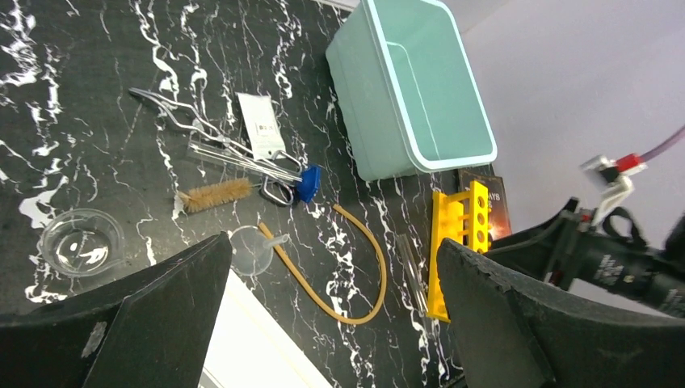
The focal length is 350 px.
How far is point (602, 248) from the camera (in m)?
0.355
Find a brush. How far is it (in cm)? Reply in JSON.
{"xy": [205, 197], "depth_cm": 40.4}
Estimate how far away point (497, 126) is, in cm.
85.4
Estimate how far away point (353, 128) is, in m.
0.558
